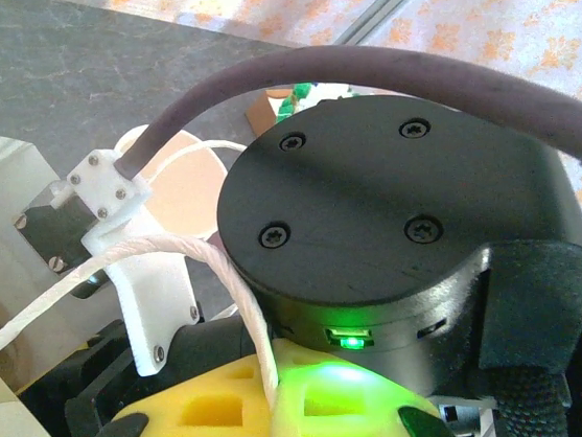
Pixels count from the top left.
> What's the distance from my viewpoint to pixel <132, 311>? [inches]
~5 inches
> Report the depth value at pixel <355, 13>. [inches]
~32 inches
> Compute the depth of pixel <474, 138> in camera coordinates. [inches]
~3 inches
> Identify whichever of pixel <303, 304> and pixel <569, 23> lies farther from the camera.
pixel <569, 23>
> So how far away from us is pixel <425, 273> in this picture? [inches]
~3 inches
